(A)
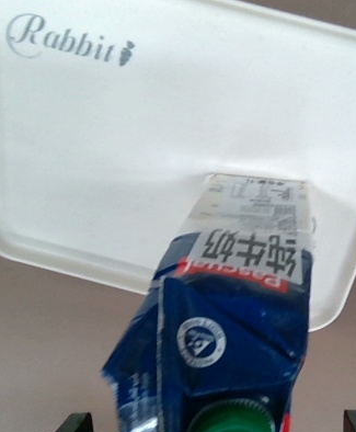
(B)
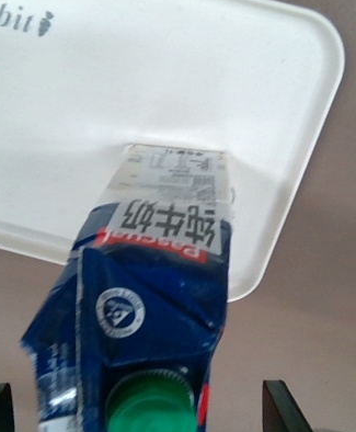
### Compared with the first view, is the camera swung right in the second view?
yes

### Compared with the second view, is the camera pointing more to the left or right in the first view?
left

